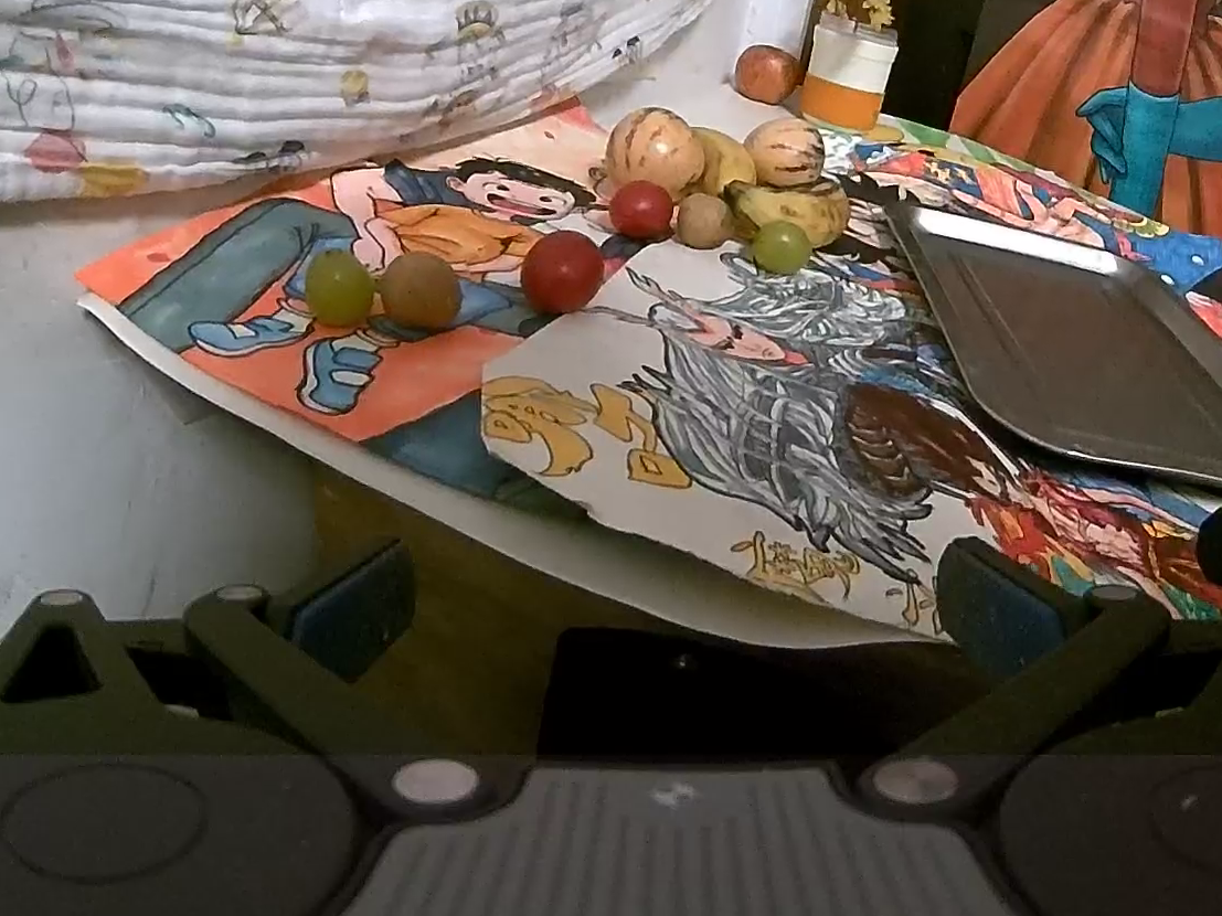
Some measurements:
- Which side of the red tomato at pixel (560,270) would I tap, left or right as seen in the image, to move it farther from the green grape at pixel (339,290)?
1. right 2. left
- 2. left
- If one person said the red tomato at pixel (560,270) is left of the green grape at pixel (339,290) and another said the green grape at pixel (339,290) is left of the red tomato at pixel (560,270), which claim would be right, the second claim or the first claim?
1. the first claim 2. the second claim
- 2. the second claim
